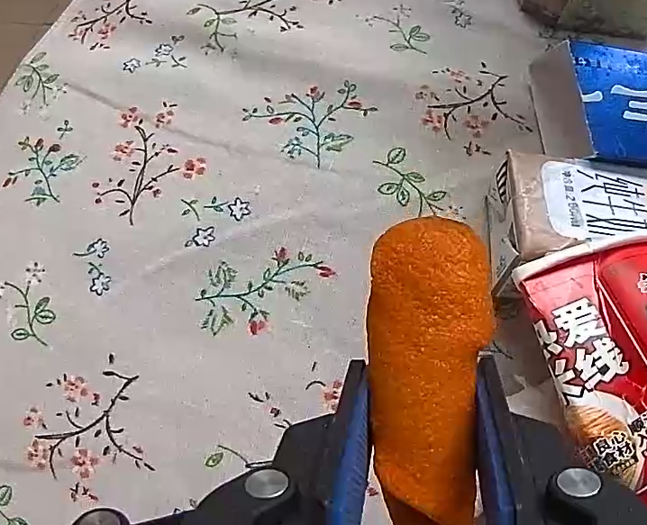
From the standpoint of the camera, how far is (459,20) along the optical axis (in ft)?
0.871

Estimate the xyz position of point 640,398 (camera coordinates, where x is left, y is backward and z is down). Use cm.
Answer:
(-9.0, -13.9, 4.1)

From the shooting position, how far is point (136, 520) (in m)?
0.182

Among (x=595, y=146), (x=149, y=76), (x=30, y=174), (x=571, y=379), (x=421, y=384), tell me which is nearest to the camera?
(x=421, y=384)

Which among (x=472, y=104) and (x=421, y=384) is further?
(x=472, y=104)

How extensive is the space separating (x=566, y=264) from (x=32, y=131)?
0.242 meters

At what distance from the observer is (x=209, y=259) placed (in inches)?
8.60

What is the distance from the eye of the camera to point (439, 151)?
0.779 feet

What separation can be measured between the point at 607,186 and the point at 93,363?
21.4 cm

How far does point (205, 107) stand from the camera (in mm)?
245

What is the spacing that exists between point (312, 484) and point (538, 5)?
279 millimetres

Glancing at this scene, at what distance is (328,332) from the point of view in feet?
0.686

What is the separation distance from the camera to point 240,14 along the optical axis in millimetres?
264

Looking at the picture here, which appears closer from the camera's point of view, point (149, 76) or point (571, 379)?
point (571, 379)

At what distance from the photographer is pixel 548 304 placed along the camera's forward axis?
6.49 inches

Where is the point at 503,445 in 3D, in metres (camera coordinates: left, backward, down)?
(-0.028, -0.084, 0.030)

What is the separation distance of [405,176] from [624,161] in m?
0.094

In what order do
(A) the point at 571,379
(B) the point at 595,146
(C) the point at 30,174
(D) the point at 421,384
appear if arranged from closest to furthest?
(D) the point at 421,384
(A) the point at 571,379
(B) the point at 595,146
(C) the point at 30,174

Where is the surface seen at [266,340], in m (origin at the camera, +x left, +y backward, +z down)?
(0.022, -0.208, 0.029)

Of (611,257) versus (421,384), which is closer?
(421,384)

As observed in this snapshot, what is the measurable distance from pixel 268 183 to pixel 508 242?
10.1 cm

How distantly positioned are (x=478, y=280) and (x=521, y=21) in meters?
0.222

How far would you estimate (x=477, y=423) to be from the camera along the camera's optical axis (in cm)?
9.8
